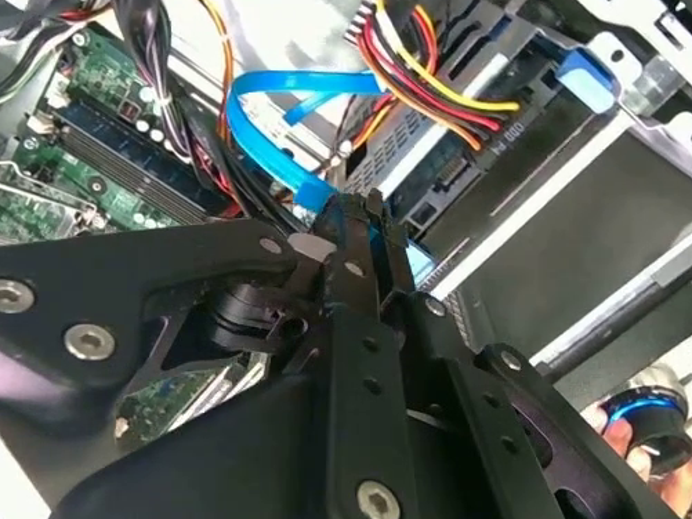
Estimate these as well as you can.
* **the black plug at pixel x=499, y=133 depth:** 15.9 cm
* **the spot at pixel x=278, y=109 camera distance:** 27.2 cm
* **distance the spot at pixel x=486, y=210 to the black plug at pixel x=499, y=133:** 3.0 cm
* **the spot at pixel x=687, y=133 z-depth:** 16.1 cm
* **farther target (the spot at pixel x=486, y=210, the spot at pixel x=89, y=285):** the spot at pixel x=486, y=210
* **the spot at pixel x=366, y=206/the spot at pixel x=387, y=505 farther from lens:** the spot at pixel x=366, y=206
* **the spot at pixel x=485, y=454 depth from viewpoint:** 8.0 cm
